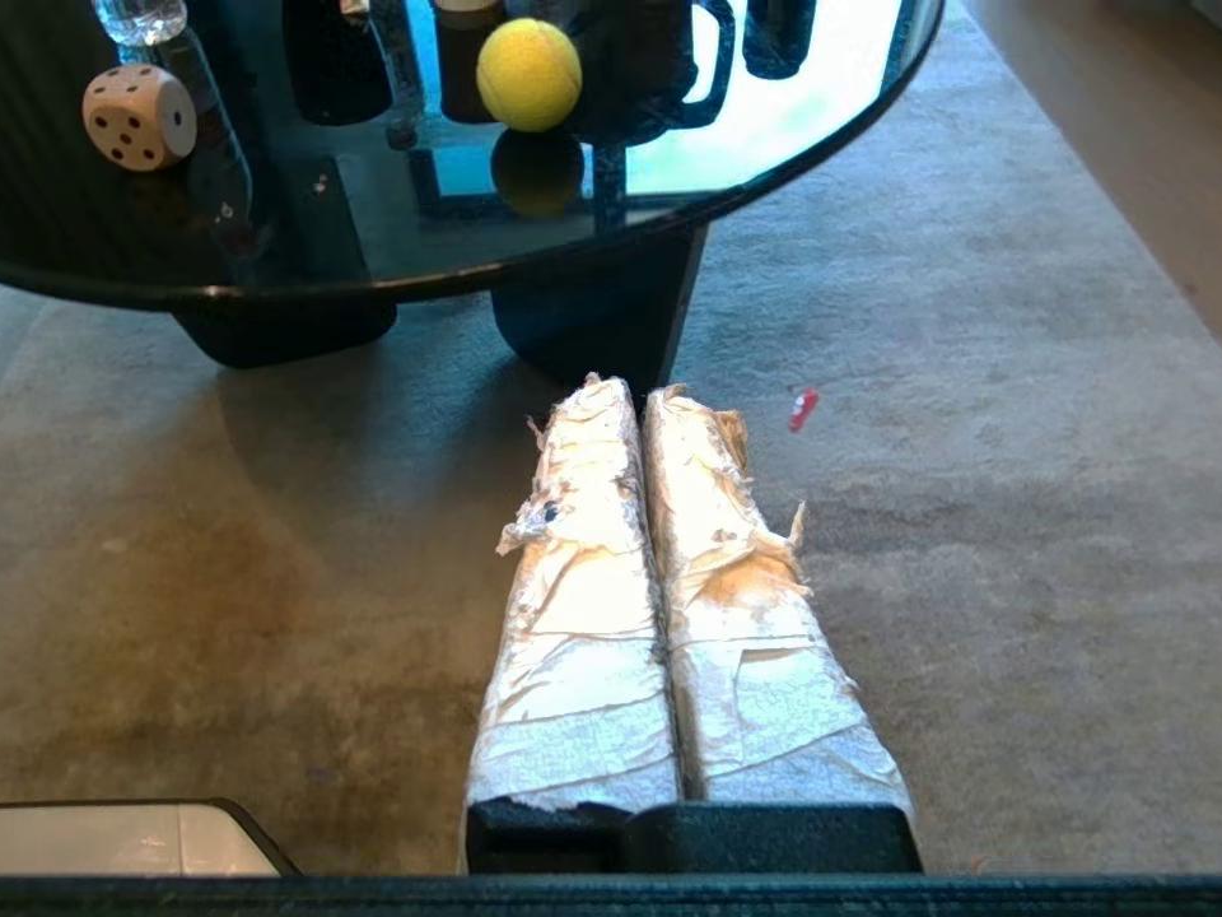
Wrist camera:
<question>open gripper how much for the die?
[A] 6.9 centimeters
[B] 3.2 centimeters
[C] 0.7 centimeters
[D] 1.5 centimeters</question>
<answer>[A]</answer>
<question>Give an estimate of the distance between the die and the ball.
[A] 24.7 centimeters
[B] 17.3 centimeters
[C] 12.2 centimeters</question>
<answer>[A]</answer>
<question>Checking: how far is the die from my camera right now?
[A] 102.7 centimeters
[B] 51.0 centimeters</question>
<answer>[B]</answer>
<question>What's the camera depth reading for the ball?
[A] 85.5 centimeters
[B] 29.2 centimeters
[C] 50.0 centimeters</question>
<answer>[C]</answer>
